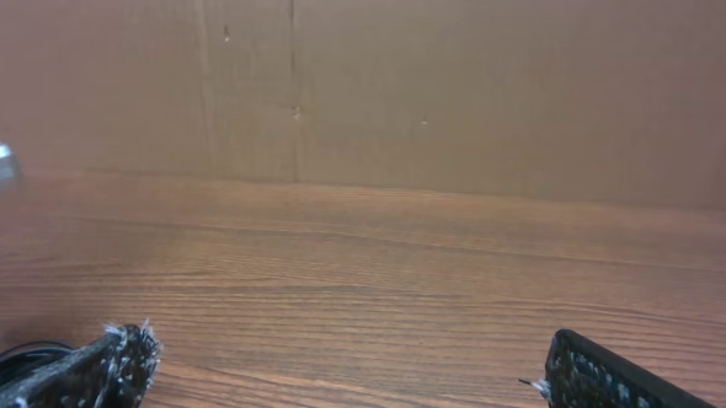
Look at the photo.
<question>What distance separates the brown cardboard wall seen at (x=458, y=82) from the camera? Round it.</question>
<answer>It's roughly 57cm from the lens.</answer>
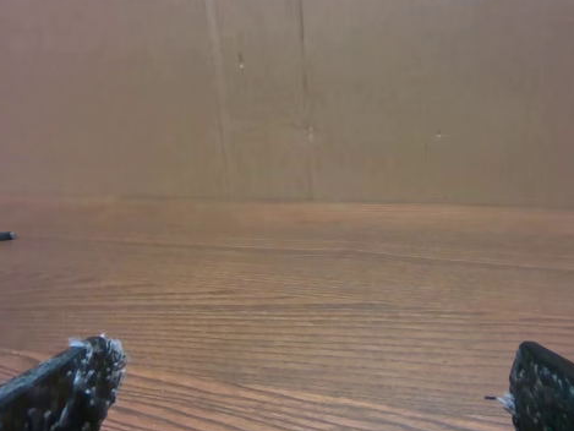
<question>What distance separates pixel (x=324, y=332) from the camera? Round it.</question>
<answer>It's roughly 37cm from the lens.</answer>
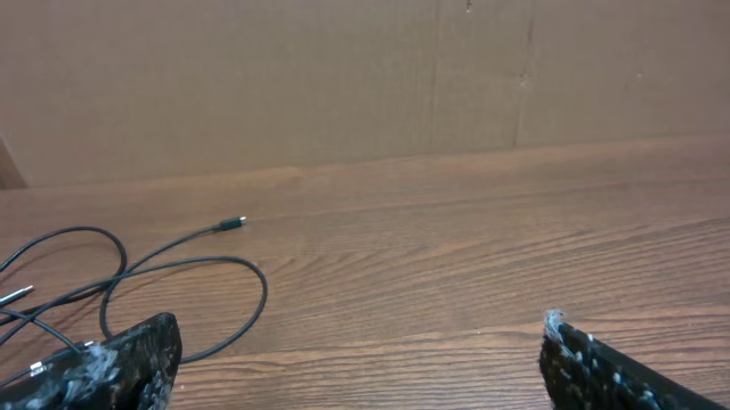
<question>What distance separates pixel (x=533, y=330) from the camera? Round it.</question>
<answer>It's roughly 30cm from the lens.</answer>
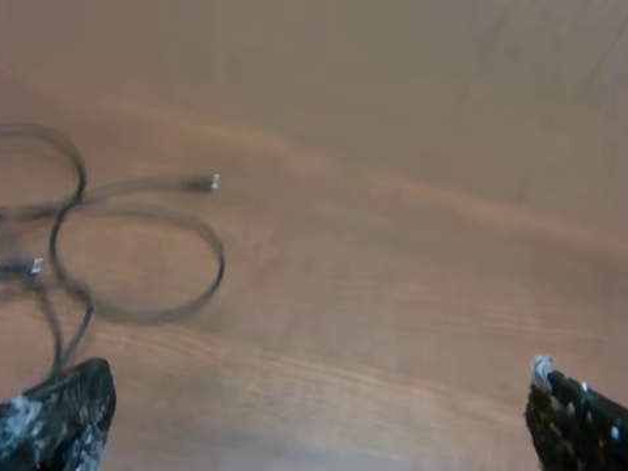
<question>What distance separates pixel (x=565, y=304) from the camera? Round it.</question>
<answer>It's roughly 48cm from the lens.</answer>
